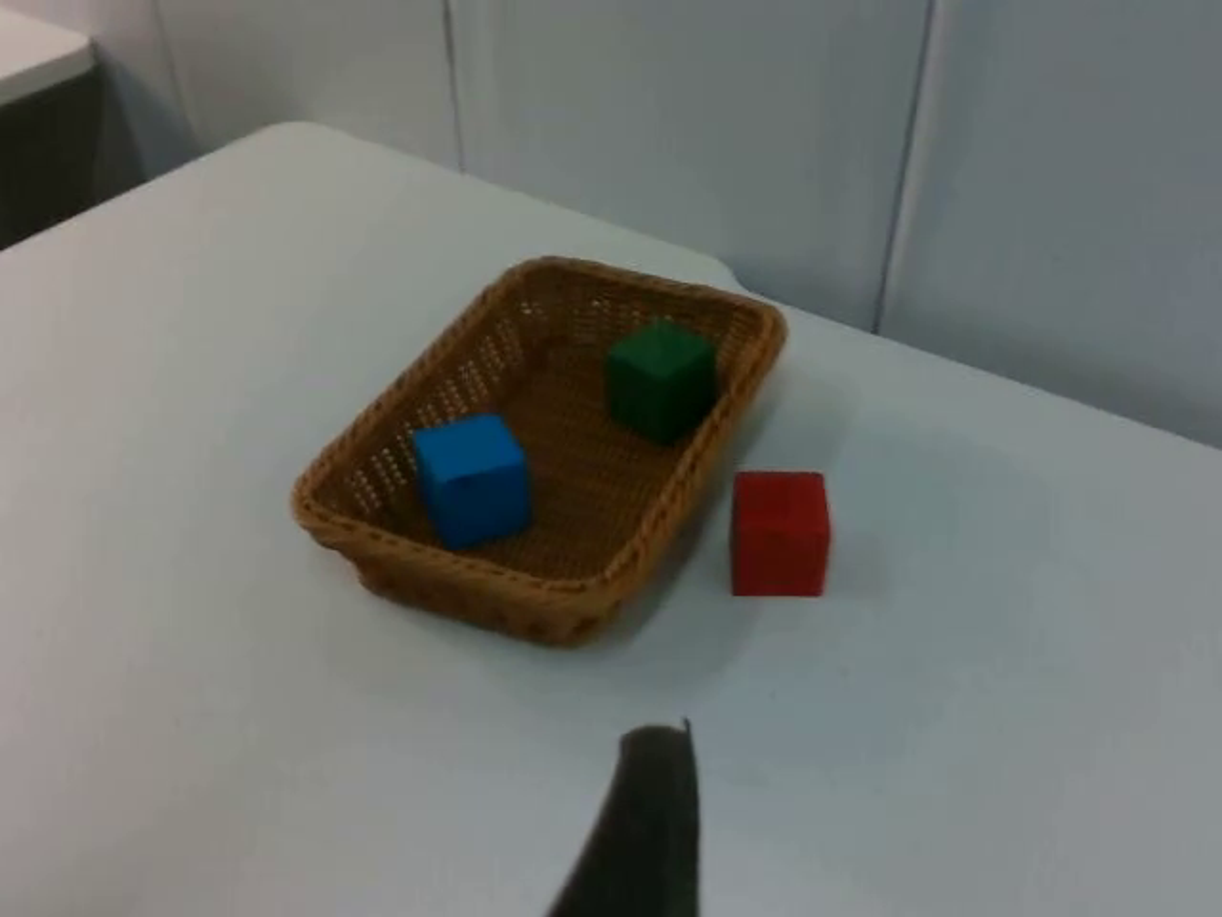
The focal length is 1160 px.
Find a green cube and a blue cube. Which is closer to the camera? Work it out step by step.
Green cube: at (663, 367), depth ≈ 68.5 cm
Blue cube: at (472, 482), depth ≈ 61.8 cm
Comparison: 61.8 < 68.5
Closer: blue cube
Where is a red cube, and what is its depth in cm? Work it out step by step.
Position in the image: (783, 524)
Endpoints: (780, 472), (780, 595)
Apparent size = 595 - 472 = 123 px
True size ≈ 6.6 cm
Depth = focal length · true size / apparent size = 1160 · 6.6 / 123 = 62.2 cm
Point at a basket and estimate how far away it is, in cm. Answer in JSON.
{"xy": [613, 495], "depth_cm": 67.8}
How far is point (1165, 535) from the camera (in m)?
0.661
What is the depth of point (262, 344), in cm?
82.2
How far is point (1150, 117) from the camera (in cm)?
66.1
